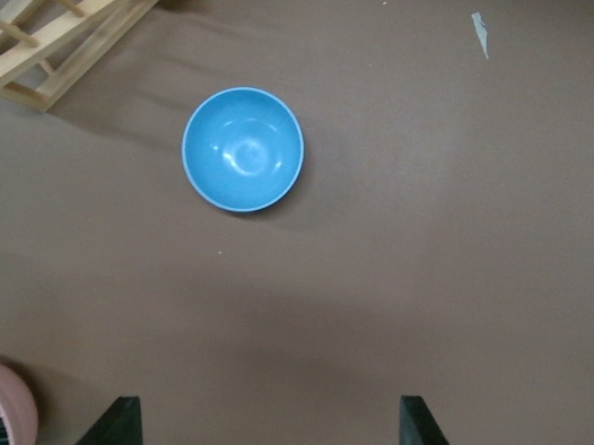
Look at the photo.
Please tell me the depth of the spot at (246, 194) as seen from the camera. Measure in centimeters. 51.4 centimeters
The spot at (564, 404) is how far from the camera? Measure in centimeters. 50.8 centimeters
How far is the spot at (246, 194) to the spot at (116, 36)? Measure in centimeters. 25.0 centimeters
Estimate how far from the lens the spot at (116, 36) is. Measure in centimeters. 53.5 centimeters
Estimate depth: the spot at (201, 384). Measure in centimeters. 54.7 centimeters
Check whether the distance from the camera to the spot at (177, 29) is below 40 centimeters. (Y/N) N
